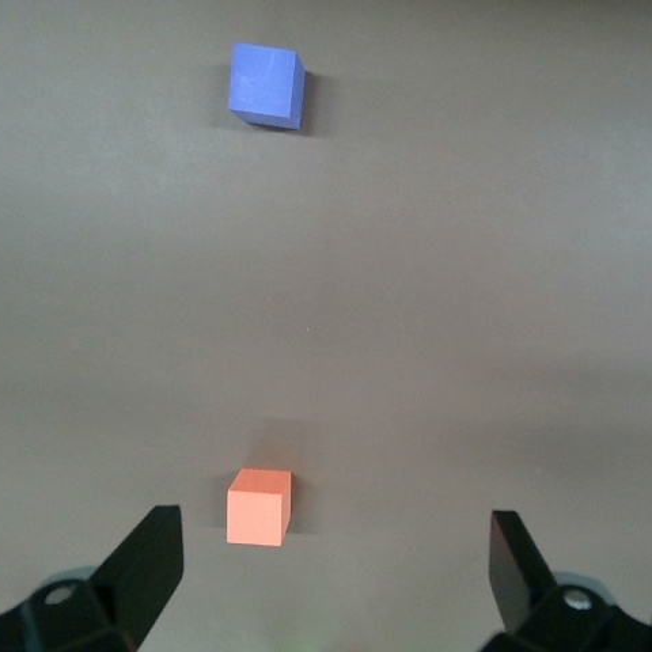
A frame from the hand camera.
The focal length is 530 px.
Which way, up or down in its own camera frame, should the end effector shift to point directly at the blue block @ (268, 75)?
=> up
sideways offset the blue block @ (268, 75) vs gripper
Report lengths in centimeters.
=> left: 8.6
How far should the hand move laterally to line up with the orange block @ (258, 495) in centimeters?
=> left: 11.3
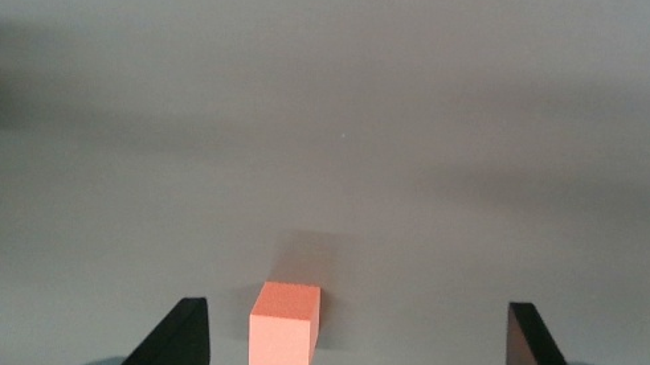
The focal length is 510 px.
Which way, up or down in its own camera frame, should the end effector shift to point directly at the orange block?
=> down
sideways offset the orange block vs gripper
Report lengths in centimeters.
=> left: 9.7
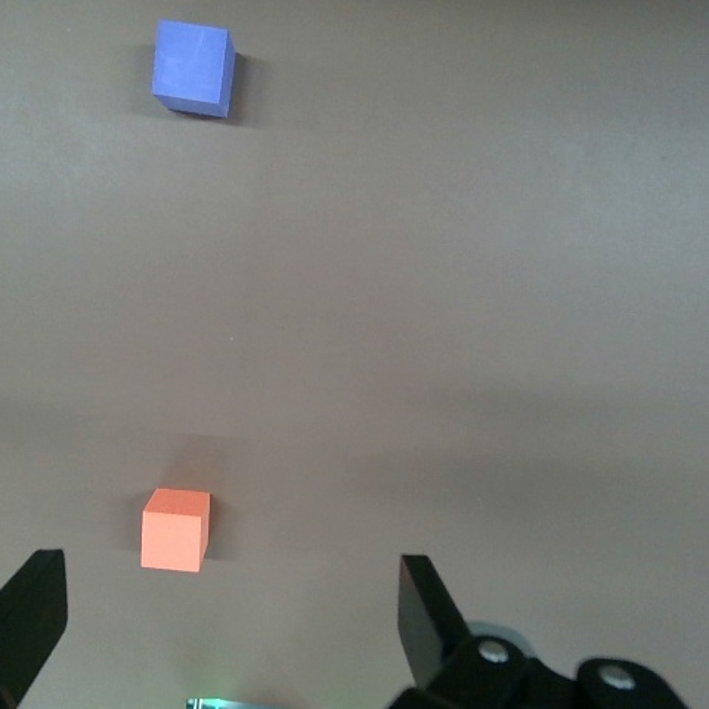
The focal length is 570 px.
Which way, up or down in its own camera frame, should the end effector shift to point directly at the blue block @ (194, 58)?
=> up
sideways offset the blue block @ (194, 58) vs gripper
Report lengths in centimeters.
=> left: 5.5
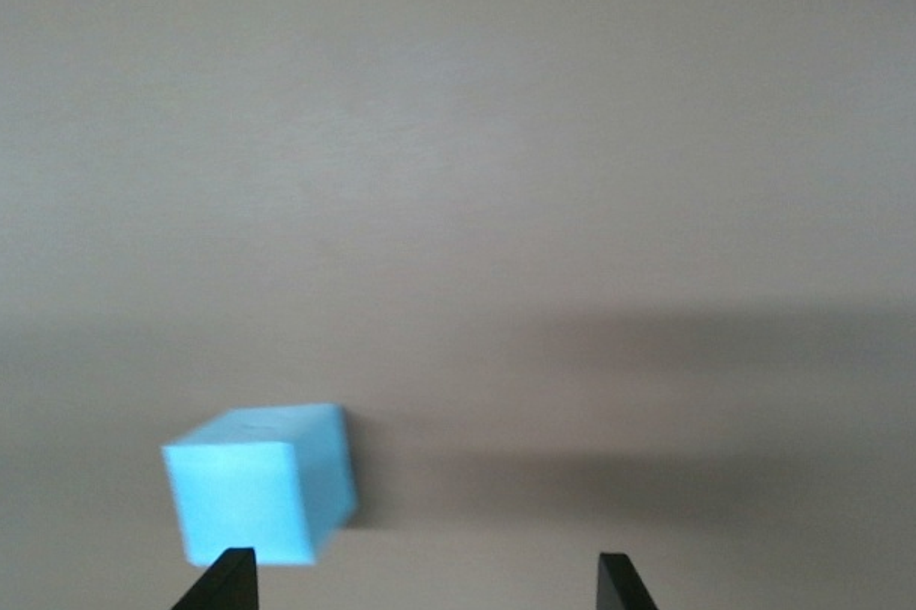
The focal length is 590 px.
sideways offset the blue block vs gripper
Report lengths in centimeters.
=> left: 7.6
